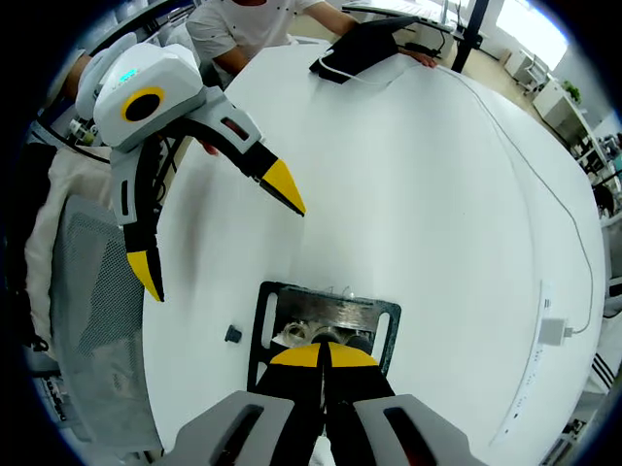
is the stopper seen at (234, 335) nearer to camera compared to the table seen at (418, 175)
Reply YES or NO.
YES
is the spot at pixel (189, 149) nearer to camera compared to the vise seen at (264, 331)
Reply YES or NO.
NO
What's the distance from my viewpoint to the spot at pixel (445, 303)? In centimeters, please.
17.8
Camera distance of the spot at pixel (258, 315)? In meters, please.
0.186
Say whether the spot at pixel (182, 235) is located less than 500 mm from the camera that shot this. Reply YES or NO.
YES
